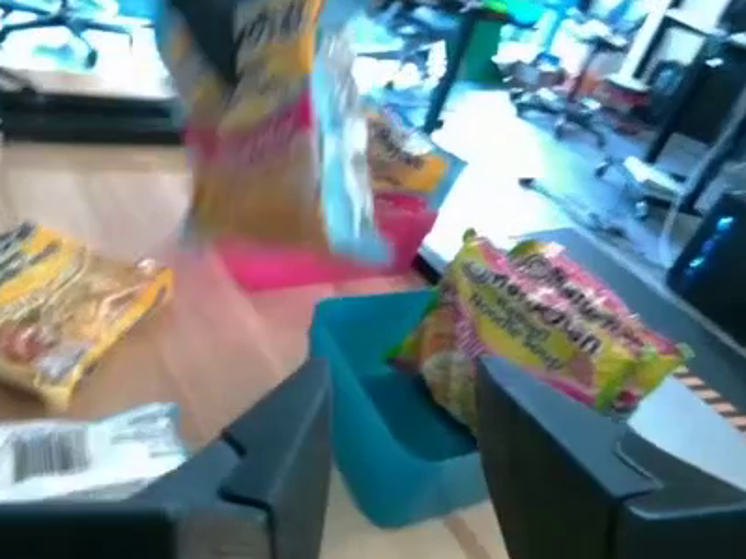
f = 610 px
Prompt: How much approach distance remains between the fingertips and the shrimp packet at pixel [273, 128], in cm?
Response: 13.4 cm

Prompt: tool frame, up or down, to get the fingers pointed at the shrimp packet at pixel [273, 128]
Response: up

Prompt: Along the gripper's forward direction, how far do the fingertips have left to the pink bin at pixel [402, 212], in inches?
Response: 15.0 in

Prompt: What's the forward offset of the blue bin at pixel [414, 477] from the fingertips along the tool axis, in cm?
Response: 14.3 cm

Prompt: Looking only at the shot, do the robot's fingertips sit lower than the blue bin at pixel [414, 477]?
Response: no

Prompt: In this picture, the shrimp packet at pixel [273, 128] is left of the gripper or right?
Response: left

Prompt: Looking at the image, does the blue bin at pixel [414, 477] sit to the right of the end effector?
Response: yes

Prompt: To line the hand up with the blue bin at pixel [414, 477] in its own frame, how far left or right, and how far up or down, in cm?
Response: 1.8 cm right / 13.8 cm down

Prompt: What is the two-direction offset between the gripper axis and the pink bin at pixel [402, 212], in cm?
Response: 2.8 cm right / 6.9 cm down

